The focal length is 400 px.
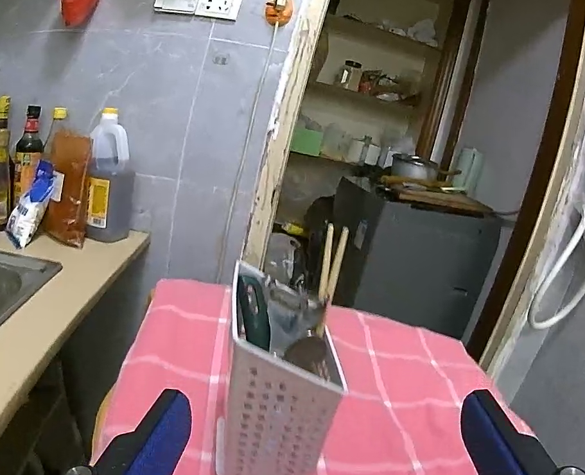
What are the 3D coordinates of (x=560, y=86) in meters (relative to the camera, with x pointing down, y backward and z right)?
(-0.444, -0.842, 0.716)

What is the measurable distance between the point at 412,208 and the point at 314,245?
27.89 inches

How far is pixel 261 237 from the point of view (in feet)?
2.75

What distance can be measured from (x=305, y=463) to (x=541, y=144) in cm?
103.7

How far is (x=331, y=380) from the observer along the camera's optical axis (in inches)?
9.93

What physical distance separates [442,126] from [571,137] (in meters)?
1.16

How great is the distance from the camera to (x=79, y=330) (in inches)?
33.17

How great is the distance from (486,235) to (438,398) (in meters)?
0.97

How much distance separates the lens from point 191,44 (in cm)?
69.5

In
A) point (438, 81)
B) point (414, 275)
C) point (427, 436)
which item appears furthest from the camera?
point (438, 81)

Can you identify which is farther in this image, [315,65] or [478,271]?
[315,65]

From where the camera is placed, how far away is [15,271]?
51.1 centimetres

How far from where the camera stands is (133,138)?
2.433ft

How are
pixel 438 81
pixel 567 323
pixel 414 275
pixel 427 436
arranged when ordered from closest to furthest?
pixel 427 436, pixel 567 323, pixel 414 275, pixel 438 81

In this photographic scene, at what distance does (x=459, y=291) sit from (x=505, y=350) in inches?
15.20

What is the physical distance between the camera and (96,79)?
2.291 feet

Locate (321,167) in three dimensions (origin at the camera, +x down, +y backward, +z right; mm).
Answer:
(-378, -2104, 152)

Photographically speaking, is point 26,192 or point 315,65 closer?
point 26,192

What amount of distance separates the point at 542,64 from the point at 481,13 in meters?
0.74

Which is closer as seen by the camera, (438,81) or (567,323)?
(567,323)

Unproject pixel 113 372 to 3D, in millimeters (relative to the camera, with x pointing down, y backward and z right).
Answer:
(324, -878, -457)

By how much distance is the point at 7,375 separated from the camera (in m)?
0.31

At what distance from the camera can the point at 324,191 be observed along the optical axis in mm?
2115
